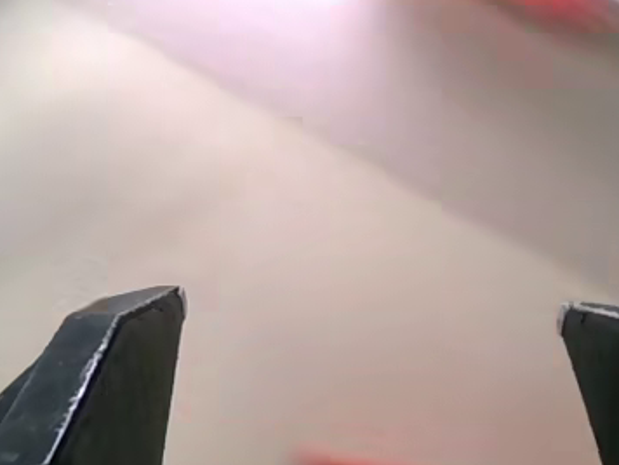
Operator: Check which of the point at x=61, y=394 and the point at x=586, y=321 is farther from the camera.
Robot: point at x=586, y=321
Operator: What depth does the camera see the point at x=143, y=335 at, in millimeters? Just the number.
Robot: 82
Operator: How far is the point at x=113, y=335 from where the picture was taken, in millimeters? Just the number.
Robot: 73
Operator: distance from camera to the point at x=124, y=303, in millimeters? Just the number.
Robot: 85
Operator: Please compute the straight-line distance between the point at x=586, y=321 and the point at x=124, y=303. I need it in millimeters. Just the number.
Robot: 63
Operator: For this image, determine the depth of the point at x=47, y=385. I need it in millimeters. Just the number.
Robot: 65
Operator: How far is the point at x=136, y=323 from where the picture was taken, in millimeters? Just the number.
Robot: 79
